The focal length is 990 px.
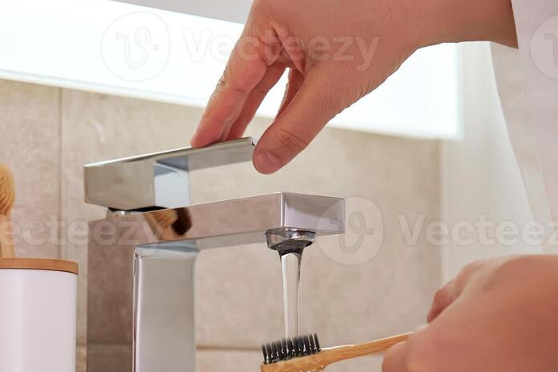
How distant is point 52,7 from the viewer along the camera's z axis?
29.7 inches

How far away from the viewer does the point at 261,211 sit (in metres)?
0.61

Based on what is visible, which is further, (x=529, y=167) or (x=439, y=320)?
(x=529, y=167)

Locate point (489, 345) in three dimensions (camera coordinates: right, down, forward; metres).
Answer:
(0.09, 0.07, 0.41)

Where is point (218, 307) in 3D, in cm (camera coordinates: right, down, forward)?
(-5, 10, 83)

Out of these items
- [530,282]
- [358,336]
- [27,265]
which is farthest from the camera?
[358,336]

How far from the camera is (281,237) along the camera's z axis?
0.61m

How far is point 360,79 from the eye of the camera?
2.06 ft

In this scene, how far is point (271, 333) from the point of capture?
86 centimetres

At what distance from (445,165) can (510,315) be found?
0.62 meters

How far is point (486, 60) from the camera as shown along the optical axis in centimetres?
100

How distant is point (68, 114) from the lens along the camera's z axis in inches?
30.5

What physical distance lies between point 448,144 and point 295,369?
0.52 meters

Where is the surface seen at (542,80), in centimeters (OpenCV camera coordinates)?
(15, -6, 60)

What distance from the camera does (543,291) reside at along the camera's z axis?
0.39 meters

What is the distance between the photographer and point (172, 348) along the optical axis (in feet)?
2.26

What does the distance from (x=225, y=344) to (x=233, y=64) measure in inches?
11.2

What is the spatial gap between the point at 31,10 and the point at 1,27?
0.03 meters

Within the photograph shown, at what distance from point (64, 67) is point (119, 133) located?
8 centimetres

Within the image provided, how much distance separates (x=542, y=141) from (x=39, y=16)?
14.9 inches

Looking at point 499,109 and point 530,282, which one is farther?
point 499,109

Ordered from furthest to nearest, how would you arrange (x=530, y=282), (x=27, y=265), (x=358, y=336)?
(x=358, y=336), (x=27, y=265), (x=530, y=282)
